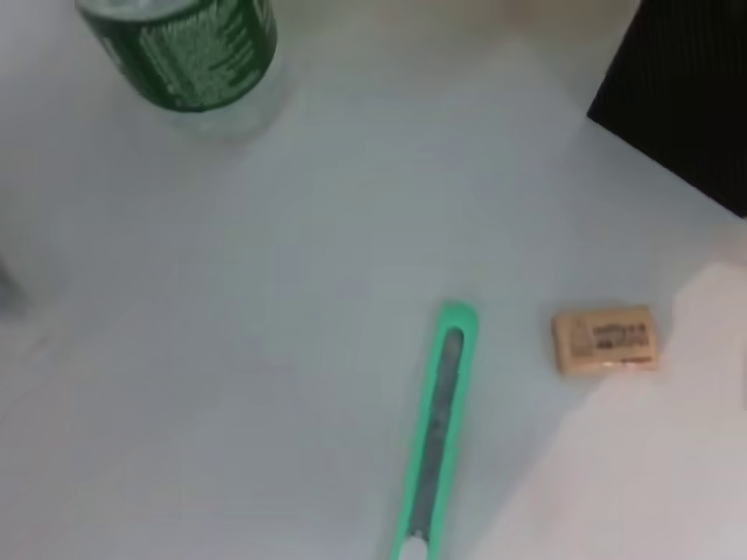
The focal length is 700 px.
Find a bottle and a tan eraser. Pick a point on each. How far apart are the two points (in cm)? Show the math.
Bottle: pixel (201, 58), depth ≈ 22.6 cm
Tan eraser: pixel (600, 341), depth ≈ 24.4 cm
Difference across the image ≈ 16.1 cm
Depth difference = 24.4 − 22.6 = 1.8 cm
Straight-line distance = √(difference across the image² + depth difference²) = √(16.1² + 1.8²) = 16.2 cm
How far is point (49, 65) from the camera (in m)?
0.29
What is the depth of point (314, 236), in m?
0.27
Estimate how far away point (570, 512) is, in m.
0.24
